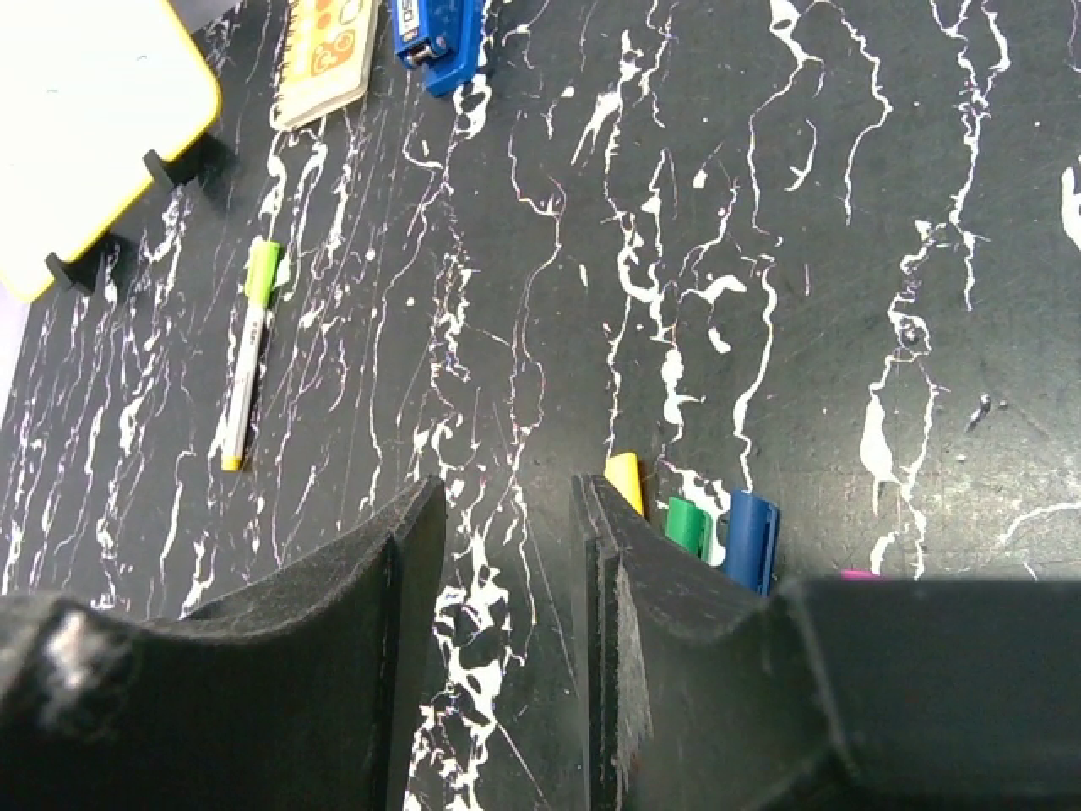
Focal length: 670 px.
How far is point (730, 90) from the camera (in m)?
0.260
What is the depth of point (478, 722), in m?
0.264
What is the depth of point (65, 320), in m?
0.594
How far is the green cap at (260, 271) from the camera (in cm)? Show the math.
Physical size: about 4.1 cm
Opposite edges: (254, 303), (267, 240)
Size in pixels = sqrt((267 - 254)^2 + (303 - 240)^2) = 64 px
Depth = focal length * physical size / size in pixels = 670 * 4.1 / 64 = 42.9 cm
